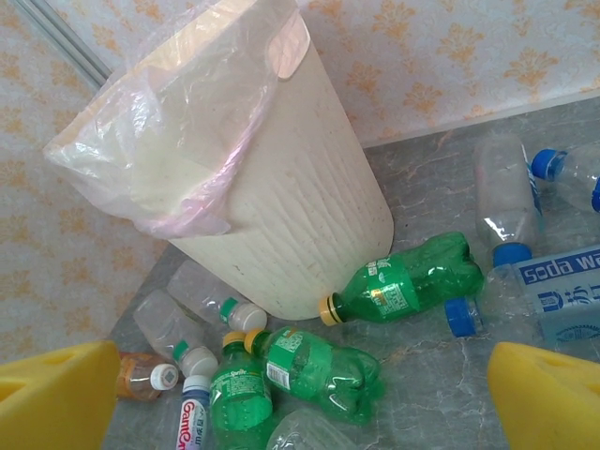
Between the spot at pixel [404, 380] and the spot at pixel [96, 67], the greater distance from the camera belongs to the spot at pixel [96, 67].
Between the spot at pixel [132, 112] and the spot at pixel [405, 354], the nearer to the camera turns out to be the spot at pixel [132, 112].
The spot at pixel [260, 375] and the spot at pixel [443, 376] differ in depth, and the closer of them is the spot at pixel [443, 376].
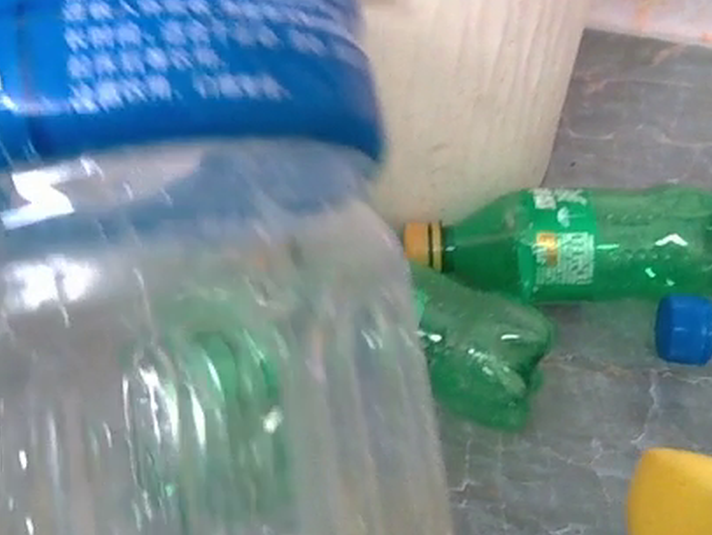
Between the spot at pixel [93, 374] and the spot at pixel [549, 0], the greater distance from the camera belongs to the spot at pixel [549, 0].
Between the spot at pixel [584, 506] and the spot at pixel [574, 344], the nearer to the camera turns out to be the spot at pixel [584, 506].
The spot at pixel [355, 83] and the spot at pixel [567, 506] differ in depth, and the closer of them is the spot at pixel [355, 83].
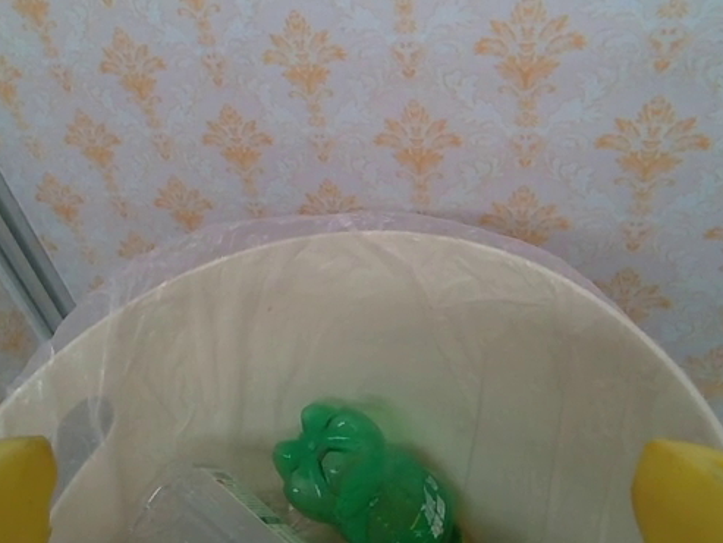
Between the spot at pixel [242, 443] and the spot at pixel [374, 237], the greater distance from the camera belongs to the spot at pixel [242, 443].
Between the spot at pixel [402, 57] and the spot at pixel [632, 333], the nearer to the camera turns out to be the spot at pixel [632, 333].
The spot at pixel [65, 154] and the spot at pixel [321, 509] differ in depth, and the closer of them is the spot at pixel [321, 509].
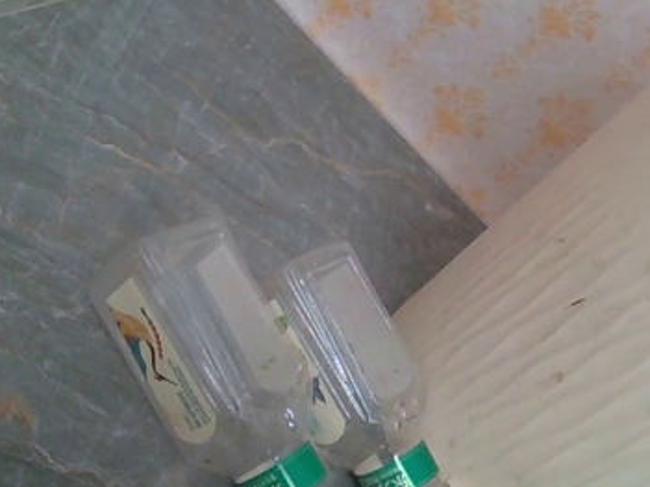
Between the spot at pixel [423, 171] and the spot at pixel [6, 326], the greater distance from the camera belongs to the spot at pixel [423, 171].
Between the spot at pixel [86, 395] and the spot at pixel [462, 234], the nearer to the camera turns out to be the spot at pixel [86, 395].
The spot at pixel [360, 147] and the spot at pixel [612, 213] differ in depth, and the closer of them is the spot at pixel [612, 213].
